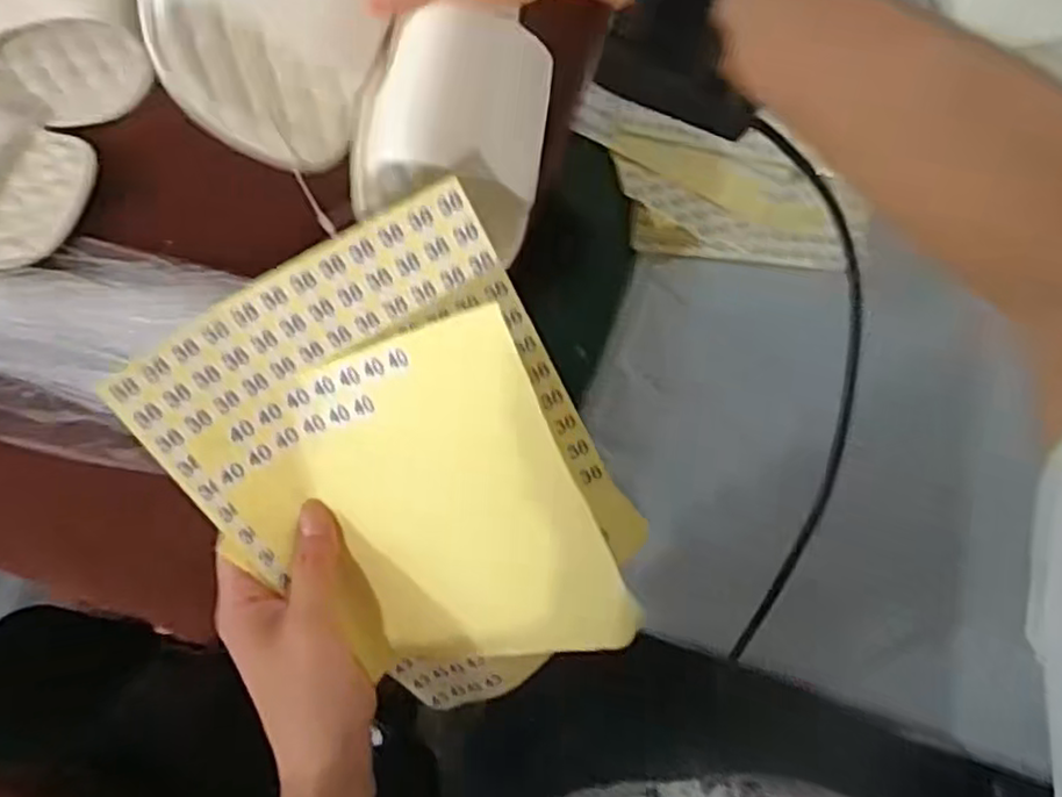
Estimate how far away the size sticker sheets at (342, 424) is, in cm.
34.2
